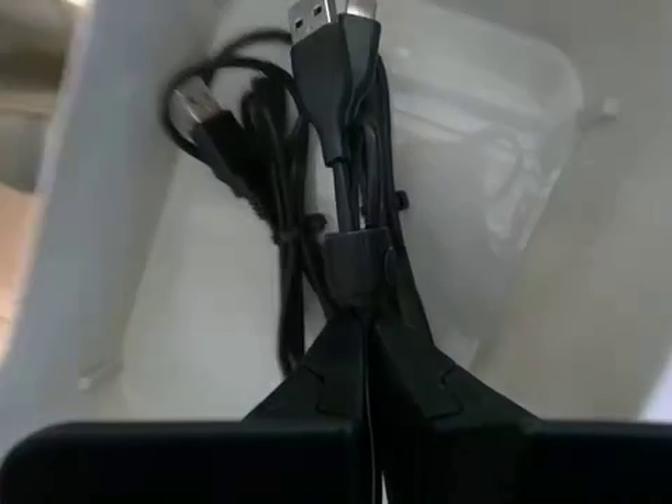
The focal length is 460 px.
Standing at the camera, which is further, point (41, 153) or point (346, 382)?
point (41, 153)

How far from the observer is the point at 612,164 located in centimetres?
13.8

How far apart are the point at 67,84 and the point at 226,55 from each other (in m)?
0.052

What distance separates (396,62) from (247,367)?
0.119m

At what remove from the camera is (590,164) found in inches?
5.46

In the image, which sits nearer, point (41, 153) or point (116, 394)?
point (41, 153)

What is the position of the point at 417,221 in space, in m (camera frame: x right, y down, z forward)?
(0.027, -0.010, 0.151)

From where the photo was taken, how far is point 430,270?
0.153 metres

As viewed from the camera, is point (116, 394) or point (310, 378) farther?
point (116, 394)

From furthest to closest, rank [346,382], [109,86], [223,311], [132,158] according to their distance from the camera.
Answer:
[223,311]
[132,158]
[109,86]
[346,382]

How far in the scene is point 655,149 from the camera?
137mm

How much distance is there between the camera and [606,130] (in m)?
0.136

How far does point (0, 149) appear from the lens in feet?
0.519

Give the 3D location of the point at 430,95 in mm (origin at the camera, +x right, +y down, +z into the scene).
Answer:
(30, -49, 145)

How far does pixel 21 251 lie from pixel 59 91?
0.254ft

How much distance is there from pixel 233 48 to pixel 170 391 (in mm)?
130

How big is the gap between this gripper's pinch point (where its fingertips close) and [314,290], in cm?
4.5

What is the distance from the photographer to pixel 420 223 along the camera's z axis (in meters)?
0.151

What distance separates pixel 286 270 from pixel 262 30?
0.259 feet

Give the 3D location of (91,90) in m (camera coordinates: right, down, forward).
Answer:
(-0.065, -0.043, 0.118)

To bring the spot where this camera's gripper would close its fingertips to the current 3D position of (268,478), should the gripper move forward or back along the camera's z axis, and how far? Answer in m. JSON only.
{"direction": "back", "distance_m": 0.075}

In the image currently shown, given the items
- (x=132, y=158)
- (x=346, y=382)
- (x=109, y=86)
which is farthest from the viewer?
(x=132, y=158)

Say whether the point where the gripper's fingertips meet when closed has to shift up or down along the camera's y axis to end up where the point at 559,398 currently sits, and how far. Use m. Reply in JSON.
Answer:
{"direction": "down", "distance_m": 0.030}

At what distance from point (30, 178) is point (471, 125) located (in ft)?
0.507

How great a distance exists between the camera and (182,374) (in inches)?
6.96

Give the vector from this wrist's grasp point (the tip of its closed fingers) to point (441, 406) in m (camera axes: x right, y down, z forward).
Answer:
(0.007, 0.003, -0.047)

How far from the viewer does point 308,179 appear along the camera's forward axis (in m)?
0.151
